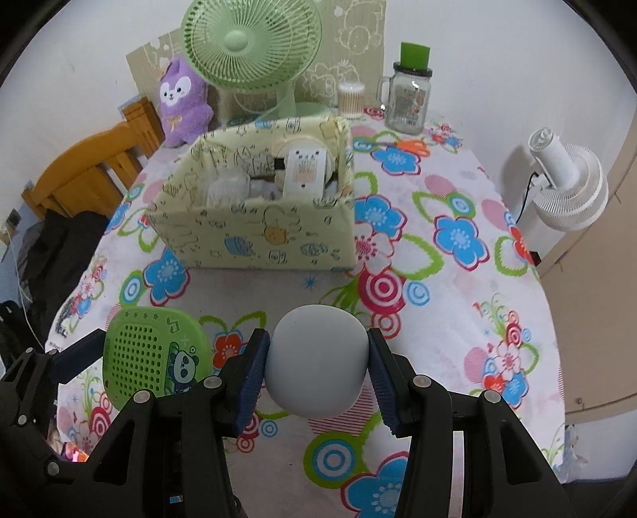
Give me the range from the camera to the speaker seen at (153, 352). Give it in cm. Digits only.
Answer:
11.1
Give me the range from the camera to the surface at (316, 424). Give it in cm. Digits only.
Answer:
18.2
Give me the range from the camera to the surface at (382, 290). Give it in cm. Digits only.
Answer:
24.3
Give me the range from the camera to the surface at (362, 248). Give it in cm. Digits only.
Answer:
26.9
